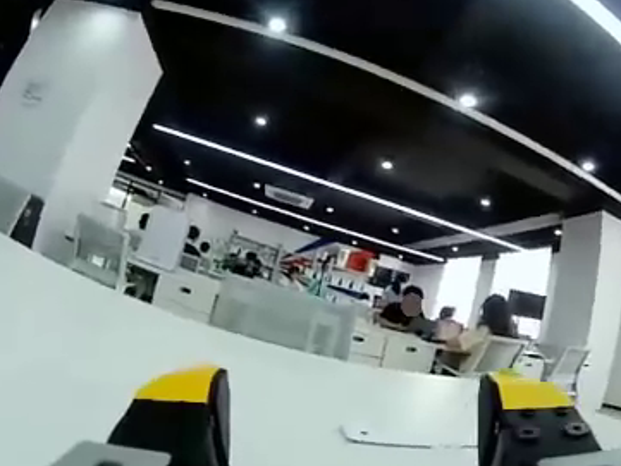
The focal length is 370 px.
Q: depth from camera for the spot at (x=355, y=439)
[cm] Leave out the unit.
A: 42.9
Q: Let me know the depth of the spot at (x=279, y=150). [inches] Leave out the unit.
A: 203.0
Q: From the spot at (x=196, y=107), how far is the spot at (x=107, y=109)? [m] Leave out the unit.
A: 2.183
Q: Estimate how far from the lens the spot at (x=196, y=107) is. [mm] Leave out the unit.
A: 4606
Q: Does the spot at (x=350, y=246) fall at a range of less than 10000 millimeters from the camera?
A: yes
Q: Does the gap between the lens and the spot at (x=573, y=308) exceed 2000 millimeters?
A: yes
